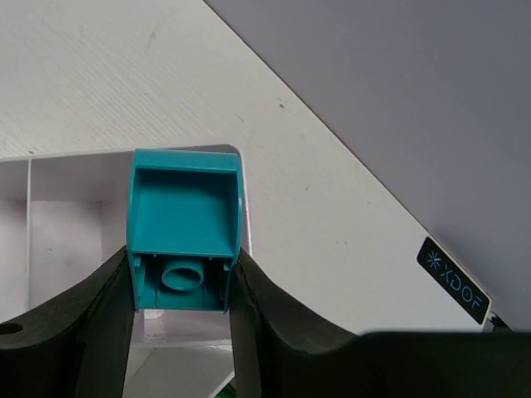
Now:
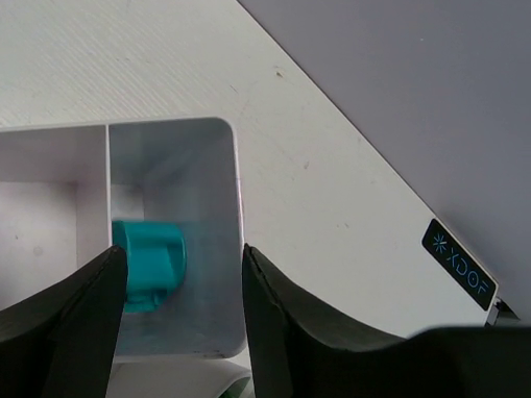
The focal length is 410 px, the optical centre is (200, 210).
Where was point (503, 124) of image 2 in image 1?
[482, 150]
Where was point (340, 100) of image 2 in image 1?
[337, 128]
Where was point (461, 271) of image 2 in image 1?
[455, 286]
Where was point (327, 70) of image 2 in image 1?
[324, 102]
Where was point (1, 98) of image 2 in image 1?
[38, 128]
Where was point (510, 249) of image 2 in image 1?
[500, 265]
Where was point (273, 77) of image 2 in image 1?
[276, 108]
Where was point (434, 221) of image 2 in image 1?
[428, 239]
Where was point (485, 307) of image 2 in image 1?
[479, 321]
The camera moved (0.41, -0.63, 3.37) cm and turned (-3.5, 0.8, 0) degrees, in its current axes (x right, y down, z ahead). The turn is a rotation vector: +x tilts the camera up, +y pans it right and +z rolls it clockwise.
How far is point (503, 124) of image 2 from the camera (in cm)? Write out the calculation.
Same point in image 1: (482, 150)
Lens distortion: small
Corrected for the turn = (482, 150) rotated by (3.5, -0.8, 0) degrees = (477, 125)
Parallax in x = 477 - 503 = -26 px
Pixels from centre = 477 - 200 = 277 px
Depth = (focal length · move right - pixels from centre · move ahead) / parallax = (410 · 0.41 - 277 · 3.37) / (-26) = (168.1 - 933.49) / (-26) = -765.39 / (-26) = 29.4 cm
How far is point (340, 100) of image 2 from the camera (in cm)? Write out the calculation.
Same point in image 1: (337, 128)
Lens distortion: small
Corrected for the turn = (337, 128) rotated by (3.5, -0.8, 0) degrees = (333, 102)
Parallax in x = 333 - 340 = -7 px, too small to triangulate
Depth ≈ 35.9 cm
